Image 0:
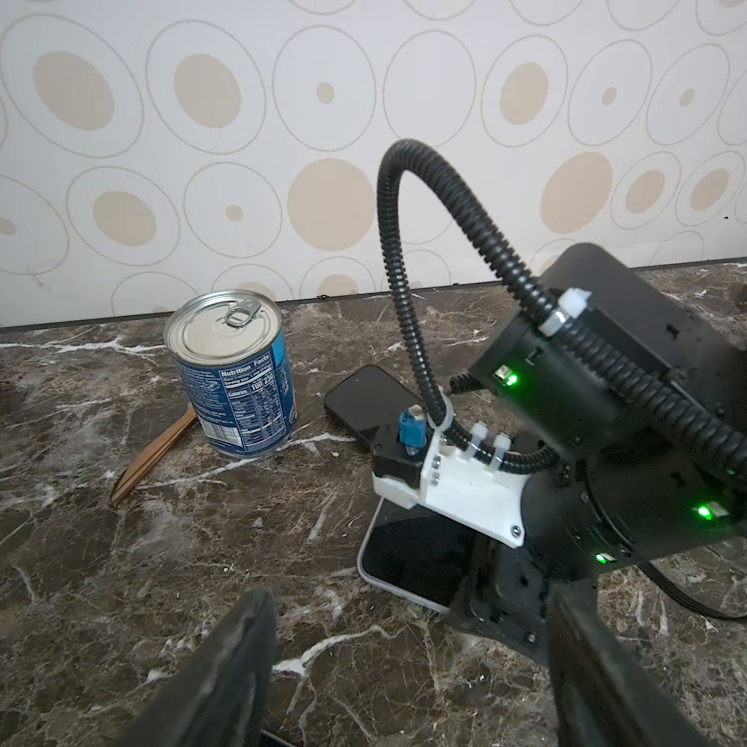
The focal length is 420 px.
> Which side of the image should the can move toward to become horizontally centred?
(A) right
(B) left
(A) right
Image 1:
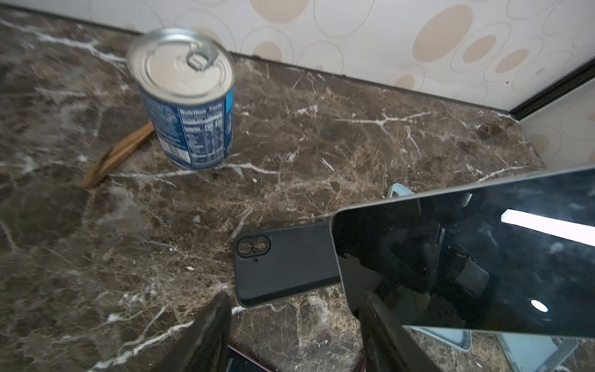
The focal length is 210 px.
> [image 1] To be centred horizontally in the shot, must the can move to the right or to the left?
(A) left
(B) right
(B) right
